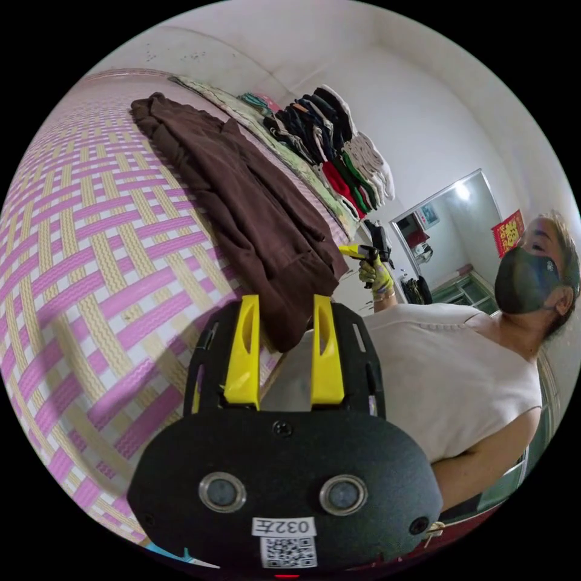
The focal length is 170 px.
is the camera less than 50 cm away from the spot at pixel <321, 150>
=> nope
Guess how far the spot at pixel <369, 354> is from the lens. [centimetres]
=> around 7.9 cm
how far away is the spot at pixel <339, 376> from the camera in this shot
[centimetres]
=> around 6.9 cm
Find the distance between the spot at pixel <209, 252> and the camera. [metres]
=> around 0.170 m
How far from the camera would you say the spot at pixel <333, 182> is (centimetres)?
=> around 71.7 cm
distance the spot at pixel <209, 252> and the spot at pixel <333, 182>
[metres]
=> around 0.804 m
